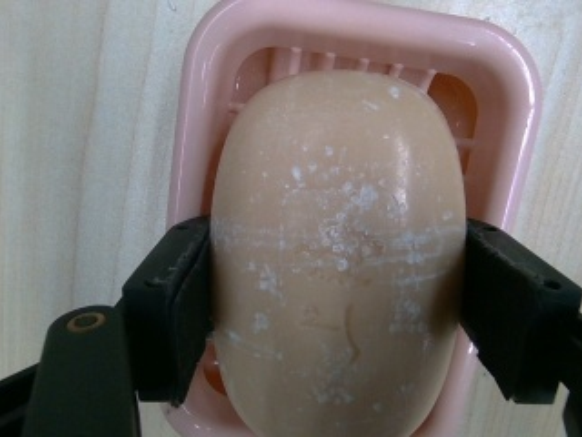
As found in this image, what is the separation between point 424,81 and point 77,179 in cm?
10.7

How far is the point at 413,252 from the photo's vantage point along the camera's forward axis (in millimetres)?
74

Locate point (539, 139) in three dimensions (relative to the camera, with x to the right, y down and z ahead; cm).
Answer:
(7.9, -2.5, 12.3)

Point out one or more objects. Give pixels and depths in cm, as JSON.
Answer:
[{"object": "soap", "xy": [339, 246], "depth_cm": 7.3}]

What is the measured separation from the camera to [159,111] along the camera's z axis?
0.12m

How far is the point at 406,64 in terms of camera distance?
0.268ft

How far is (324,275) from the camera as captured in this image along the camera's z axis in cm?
7.3

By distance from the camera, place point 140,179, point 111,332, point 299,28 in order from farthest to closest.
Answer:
1. point 140,179
2. point 299,28
3. point 111,332

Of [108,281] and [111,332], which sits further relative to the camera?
[108,281]

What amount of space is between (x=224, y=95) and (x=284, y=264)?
39 millimetres

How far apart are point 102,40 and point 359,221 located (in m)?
0.10

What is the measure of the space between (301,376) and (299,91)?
5.5 centimetres

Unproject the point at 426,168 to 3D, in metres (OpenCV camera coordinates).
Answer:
(0.026, -0.009, 0.074)

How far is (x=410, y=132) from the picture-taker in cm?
7.3

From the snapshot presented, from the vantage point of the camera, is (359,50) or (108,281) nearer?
(359,50)

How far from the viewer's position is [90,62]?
0.12m

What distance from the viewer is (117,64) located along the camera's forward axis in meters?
0.12

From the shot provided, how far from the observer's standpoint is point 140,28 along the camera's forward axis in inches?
4.58
